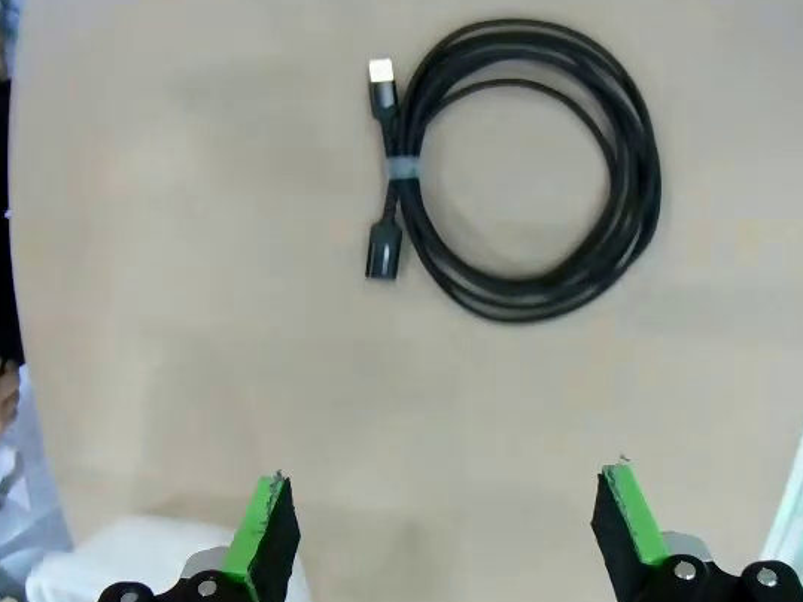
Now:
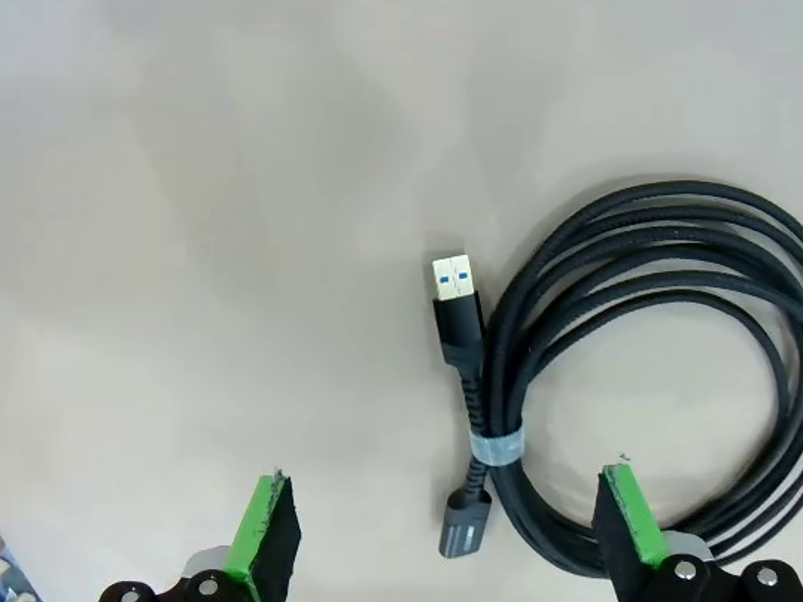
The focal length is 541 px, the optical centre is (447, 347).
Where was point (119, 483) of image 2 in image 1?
[143, 247]
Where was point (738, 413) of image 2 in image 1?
[579, 172]
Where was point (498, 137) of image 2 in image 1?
[408, 2]
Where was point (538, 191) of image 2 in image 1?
[429, 27]
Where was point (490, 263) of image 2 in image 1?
[402, 65]
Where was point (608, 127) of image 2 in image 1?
out of view
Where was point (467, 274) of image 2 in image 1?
[389, 69]
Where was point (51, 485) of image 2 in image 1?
[86, 263]
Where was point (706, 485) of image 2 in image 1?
[569, 233]
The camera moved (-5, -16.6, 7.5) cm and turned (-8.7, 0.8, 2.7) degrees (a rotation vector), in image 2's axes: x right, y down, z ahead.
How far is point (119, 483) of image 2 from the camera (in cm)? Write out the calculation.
In image 1: (143, 247)
Lens distortion: too large to triangulate
Depth: about 21.8 cm
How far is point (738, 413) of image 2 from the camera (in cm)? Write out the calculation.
In image 1: (579, 172)
Lens distortion: too large to triangulate
Depth: about 18.8 cm
